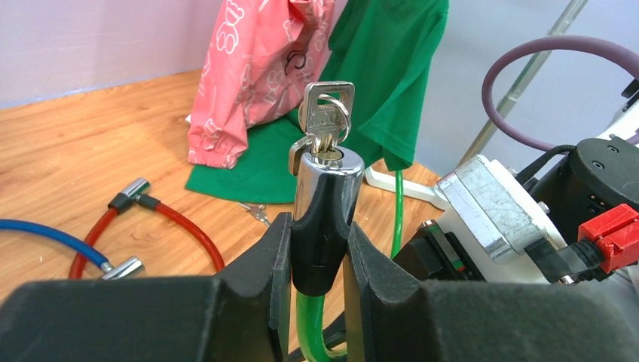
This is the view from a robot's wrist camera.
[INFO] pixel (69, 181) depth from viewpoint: 17.9 inches
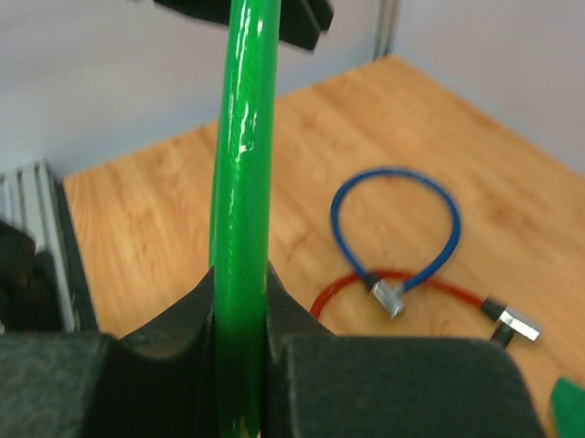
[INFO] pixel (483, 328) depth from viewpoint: 18.4 inches
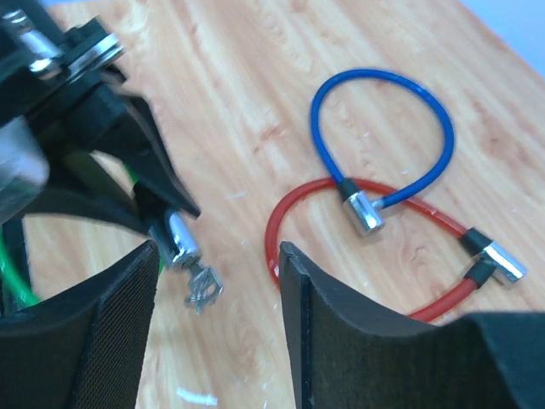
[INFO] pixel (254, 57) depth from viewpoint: 19.9 inches
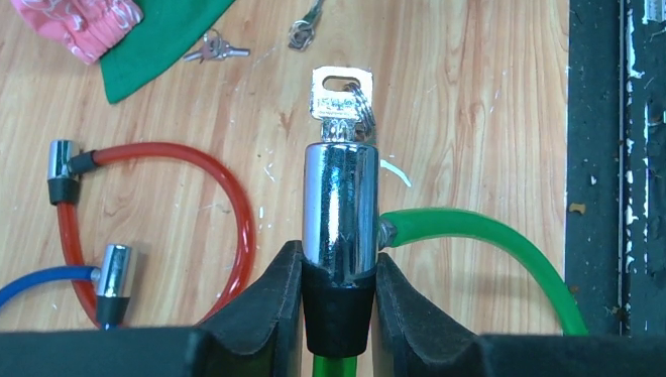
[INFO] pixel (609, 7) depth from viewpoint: 11.4 inches
